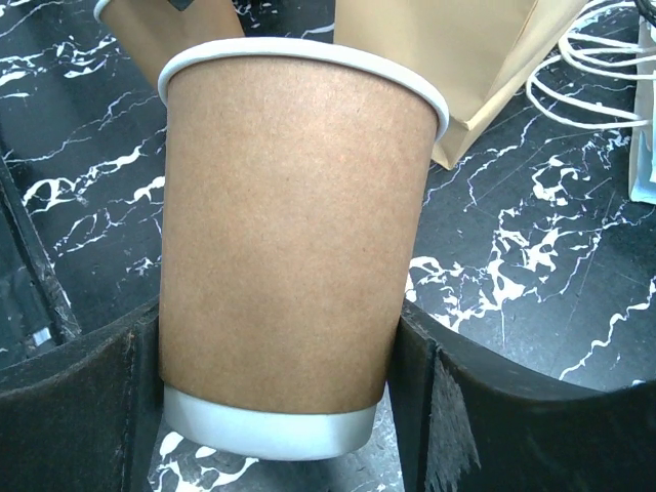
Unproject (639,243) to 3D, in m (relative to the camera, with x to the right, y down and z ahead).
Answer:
(0.210, -0.002, 0.311)

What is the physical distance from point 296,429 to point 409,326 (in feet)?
0.12

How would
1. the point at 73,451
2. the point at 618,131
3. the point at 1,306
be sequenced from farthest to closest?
1. the point at 618,131
2. the point at 1,306
3. the point at 73,451

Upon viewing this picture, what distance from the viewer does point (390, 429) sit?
9.91 inches

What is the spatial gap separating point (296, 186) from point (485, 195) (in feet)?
0.84

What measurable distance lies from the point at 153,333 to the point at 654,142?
1.133 ft

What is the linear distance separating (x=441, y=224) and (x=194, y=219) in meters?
0.23

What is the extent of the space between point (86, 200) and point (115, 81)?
0.373ft

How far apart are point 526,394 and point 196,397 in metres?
0.07

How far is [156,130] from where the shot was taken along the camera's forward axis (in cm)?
33.5

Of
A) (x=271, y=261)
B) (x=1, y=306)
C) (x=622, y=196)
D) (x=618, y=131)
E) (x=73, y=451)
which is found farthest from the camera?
(x=618, y=131)

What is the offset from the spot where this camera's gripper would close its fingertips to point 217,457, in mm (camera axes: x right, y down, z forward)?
(-44, 98, 92)

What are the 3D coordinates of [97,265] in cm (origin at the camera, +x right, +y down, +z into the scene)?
(-15.3, 1.3, 28.5)

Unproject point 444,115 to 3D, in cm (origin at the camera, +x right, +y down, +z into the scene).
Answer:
(3.0, -3.4, 11.7)

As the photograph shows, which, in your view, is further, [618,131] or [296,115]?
[618,131]

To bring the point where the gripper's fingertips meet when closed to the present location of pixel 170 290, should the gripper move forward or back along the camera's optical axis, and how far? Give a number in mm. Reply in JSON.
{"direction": "back", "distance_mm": 40}

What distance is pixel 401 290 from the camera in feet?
0.39

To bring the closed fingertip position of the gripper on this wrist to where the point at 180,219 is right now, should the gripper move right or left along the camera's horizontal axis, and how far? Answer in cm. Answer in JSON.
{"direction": "left", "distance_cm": 1.9}

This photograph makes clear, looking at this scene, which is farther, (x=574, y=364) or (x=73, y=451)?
(x=574, y=364)

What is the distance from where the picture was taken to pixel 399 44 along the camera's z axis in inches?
10.70

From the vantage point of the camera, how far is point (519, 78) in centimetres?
30.9

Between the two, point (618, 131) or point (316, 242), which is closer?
point (316, 242)

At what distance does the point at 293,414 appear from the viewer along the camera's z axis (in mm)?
101

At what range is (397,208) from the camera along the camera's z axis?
0.11m

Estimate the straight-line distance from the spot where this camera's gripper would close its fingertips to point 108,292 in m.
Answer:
0.18

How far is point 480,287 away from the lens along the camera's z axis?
0.957 feet

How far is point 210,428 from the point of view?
3.99 inches
